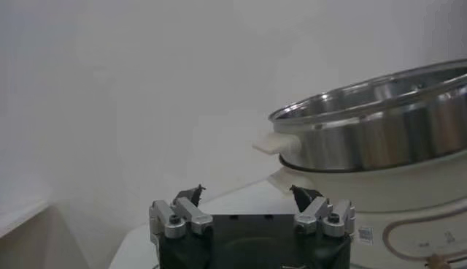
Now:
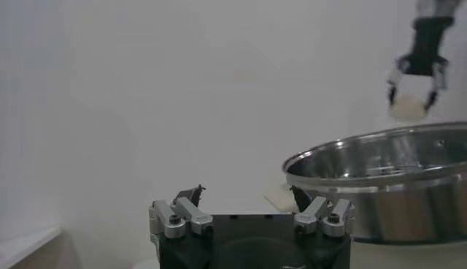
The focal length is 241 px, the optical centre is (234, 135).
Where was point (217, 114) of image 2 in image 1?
[200, 78]
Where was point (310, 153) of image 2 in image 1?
[296, 106]
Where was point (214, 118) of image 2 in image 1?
[197, 83]
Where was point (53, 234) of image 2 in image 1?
[41, 207]
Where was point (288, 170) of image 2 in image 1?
[275, 119]
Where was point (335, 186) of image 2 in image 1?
[320, 122]
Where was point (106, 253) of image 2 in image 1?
[98, 223]
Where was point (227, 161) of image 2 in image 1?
[213, 126]
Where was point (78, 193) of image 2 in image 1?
[62, 166]
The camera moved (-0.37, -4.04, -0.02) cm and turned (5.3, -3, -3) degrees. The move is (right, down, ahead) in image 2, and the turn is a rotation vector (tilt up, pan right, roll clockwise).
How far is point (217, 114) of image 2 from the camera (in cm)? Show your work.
Same point in image 1: (200, 78)
Lens distortion: small
With the camera's turn undone = (200, 78) rotated by (-5.3, 3, 3) degrees = (216, 100)
Parallax in y = 100 - 114 = -14 px
Pixels from centre = 100 - 135 = -35 px
Depth = (focal length * move down - pixels from centre * move ahead) / parallax = (241 * (-4.04) - (-35) * (-0.02)) / (-14) = (-973.64 - 0.7) / (-14) = -974.34 / (-14) = 69.6 cm
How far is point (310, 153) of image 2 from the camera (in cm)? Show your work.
Same point in image 1: (296, 106)
Lens distortion: small
With the camera's turn undone = (296, 106) rotated by (-5.3, 3, 3) degrees = (310, 132)
Parallax in y = 132 - 153 = -21 px
Pixels from centre = 132 - 135 = -3 px
Depth = (focal length * move down - pixels from centre * move ahead) / parallax = (241 * (-4.04) - (-3) * (-0.02)) / (-21) = (-973.64 - 0.06) / (-21) = -973.7 / (-21) = 46.4 cm
